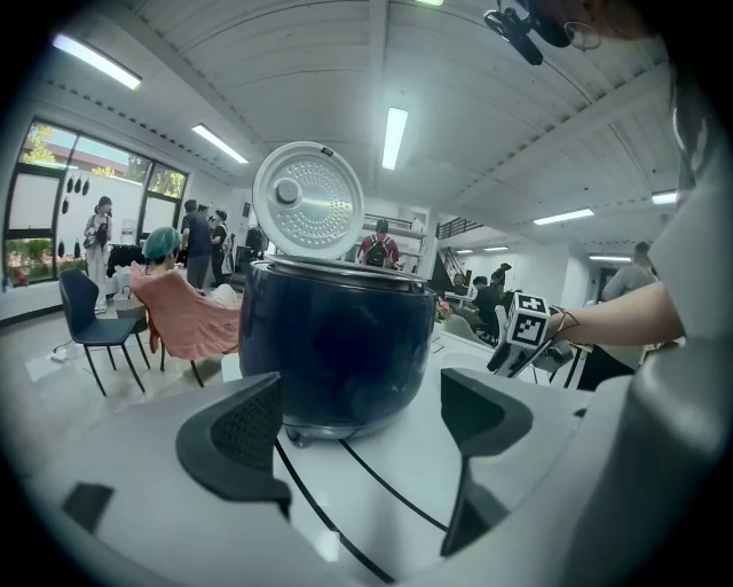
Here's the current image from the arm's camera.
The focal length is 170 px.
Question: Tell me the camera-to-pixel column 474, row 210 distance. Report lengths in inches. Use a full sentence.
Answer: Relative to the camera, pixel column 474, row 210 sits at a depth of 136.6 in.

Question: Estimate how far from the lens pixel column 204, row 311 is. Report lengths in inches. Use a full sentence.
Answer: Pixel column 204, row 311 sits 31.8 in from the camera.

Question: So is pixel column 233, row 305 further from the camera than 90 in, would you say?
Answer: no

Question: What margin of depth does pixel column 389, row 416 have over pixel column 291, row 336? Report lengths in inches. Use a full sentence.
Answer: Relative to the camera, pixel column 389, row 416 is deeper than pixel column 291, row 336 by 1.5 in.

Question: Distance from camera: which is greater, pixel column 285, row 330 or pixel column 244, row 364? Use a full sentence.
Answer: Of pixel column 285, row 330 and pixel column 244, row 364, the one with the larger depth is pixel column 244, row 364.

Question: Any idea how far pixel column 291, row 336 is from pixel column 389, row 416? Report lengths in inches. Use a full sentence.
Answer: A string stretched from pixel column 291, row 336 to pixel column 389, row 416 would measure 6.1 in.

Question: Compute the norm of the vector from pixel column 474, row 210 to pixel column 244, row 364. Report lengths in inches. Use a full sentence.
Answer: Measured in 3D, the distance from pixel column 474, row 210 to pixel column 244, row 364 is 186.0 in.

